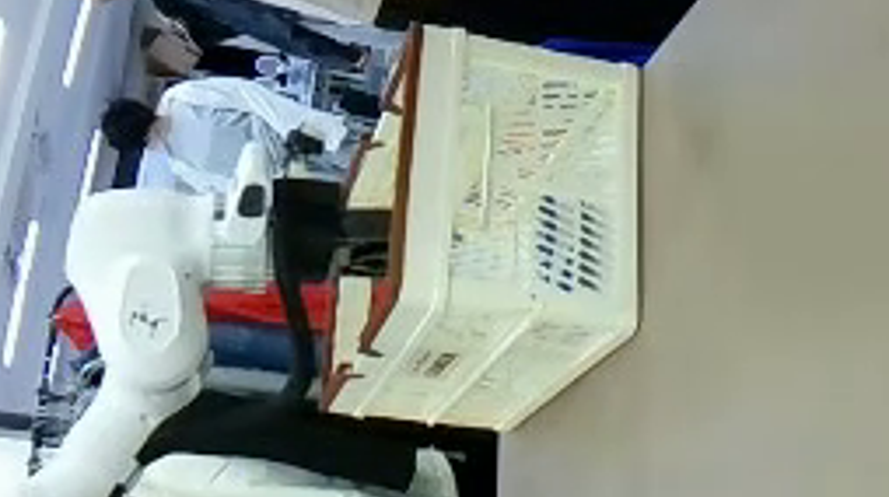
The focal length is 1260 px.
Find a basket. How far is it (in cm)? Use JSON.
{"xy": [502, 176], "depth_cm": 101.7}
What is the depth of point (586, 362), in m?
1.099
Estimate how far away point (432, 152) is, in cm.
100.5
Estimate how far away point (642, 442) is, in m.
0.983
